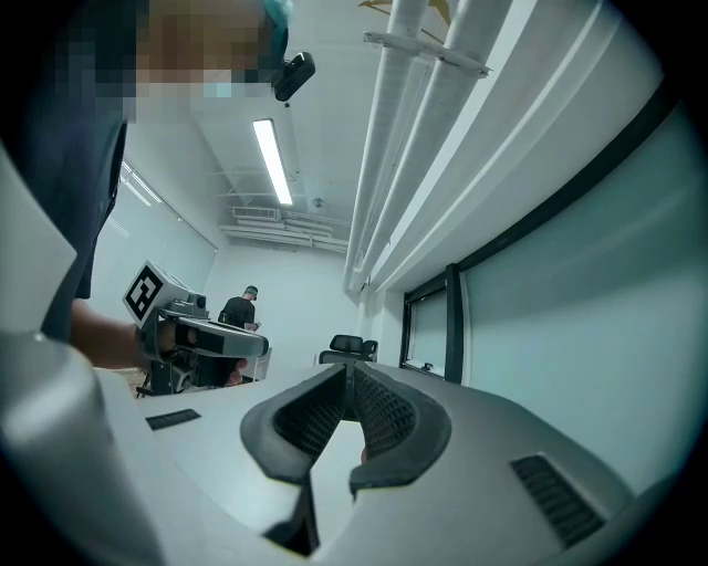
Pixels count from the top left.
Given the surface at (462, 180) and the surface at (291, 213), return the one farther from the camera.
The surface at (291, 213)

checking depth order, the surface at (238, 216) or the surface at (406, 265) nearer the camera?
The surface at (406, 265)

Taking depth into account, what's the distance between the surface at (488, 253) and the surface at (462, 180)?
1.6 ft

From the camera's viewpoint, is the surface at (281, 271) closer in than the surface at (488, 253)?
No

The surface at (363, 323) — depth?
8.7 ft

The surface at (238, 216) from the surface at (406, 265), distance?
10.1 ft

